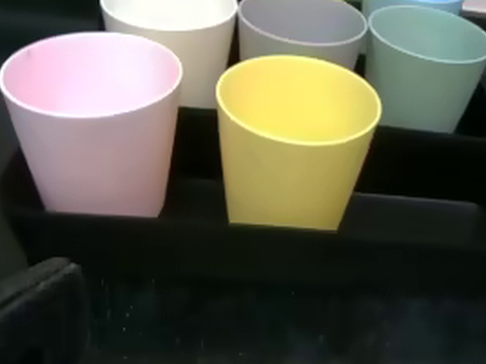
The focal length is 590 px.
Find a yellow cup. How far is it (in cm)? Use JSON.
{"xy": [300, 107], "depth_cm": 30.2}
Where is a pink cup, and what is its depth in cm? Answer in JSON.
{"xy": [89, 82], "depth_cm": 28.7}
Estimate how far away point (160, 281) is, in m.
0.28
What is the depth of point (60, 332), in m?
0.09
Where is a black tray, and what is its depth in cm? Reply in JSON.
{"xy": [448, 225], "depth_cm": 33.8}
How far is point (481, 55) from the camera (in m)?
0.36
